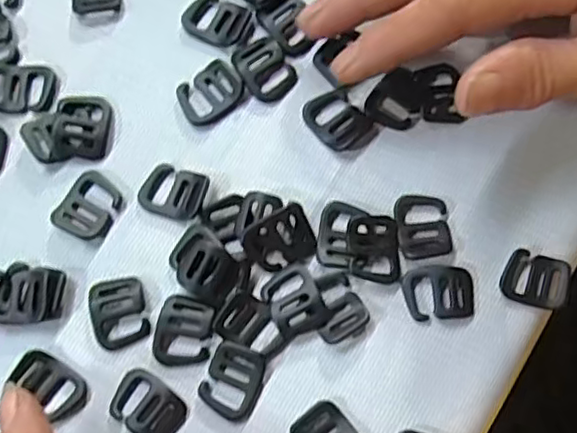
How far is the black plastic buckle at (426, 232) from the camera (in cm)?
21.9
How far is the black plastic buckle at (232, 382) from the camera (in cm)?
20.9
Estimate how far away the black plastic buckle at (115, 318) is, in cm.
21.4
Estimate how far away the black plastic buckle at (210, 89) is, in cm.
23.0
